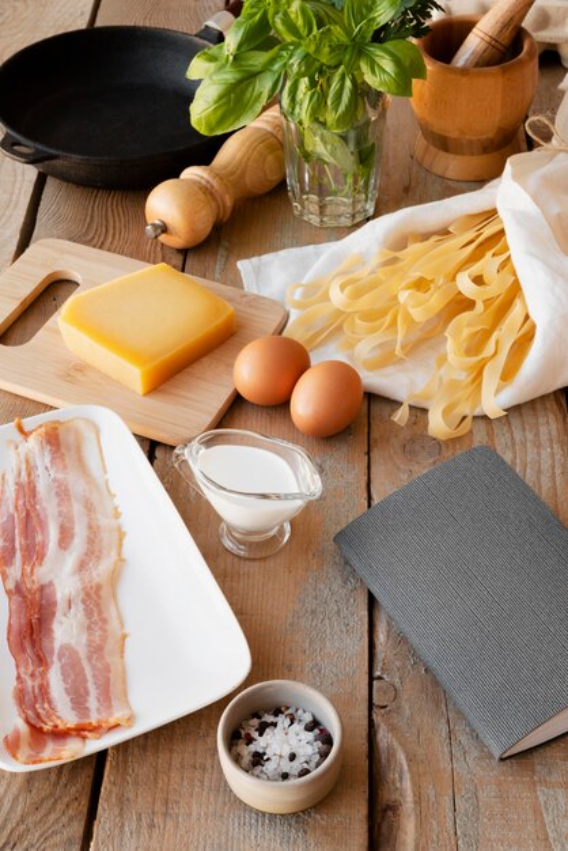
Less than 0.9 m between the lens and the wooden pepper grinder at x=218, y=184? No
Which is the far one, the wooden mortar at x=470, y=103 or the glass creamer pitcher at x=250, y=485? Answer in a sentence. From the camera's viewpoint, the farther of the wooden mortar at x=470, y=103 and the glass creamer pitcher at x=250, y=485 is the wooden mortar.
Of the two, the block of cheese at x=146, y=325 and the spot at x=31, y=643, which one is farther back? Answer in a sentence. Comparing the spot at x=31, y=643 and the block of cheese at x=146, y=325, the more distant object is the block of cheese at x=146, y=325.
